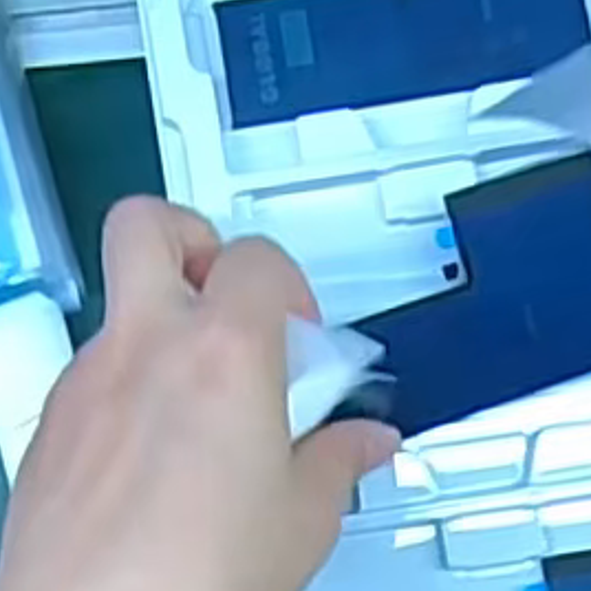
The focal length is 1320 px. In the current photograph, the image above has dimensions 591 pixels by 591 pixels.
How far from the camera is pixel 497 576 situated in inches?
15.00

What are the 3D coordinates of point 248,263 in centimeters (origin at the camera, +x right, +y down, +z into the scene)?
(-1.2, -0.8, 33.9)

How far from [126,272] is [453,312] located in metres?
0.099

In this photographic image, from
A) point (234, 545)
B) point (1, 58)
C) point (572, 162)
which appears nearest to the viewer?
point (234, 545)

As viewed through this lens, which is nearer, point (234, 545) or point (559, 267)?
point (234, 545)

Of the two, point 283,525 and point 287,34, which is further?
point 287,34

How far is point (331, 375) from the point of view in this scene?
339 mm

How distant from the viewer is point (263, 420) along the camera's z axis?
31.1 centimetres

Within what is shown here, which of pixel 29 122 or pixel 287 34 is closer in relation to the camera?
pixel 287 34

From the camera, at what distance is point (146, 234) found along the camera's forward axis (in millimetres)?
343

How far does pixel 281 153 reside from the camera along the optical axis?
395 millimetres

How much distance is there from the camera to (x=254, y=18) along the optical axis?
1.322 ft

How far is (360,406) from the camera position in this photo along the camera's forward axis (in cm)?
35.4

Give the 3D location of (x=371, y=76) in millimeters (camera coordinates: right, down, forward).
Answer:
(22, -65, 402)

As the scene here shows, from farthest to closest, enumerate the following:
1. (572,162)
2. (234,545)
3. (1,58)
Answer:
1. (1,58)
2. (572,162)
3. (234,545)

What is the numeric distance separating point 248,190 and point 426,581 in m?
0.124

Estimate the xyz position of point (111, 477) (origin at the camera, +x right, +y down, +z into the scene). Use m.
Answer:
(-0.042, 0.042, 0.302)

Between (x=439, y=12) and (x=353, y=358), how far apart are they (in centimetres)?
12.2

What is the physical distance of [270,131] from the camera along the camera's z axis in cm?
39.7

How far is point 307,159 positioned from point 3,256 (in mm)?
169

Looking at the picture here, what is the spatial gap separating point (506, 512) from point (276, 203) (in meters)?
0.111

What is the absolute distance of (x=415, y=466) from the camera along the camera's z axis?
0.384 metres

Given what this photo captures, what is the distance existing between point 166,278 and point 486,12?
0.461 feet
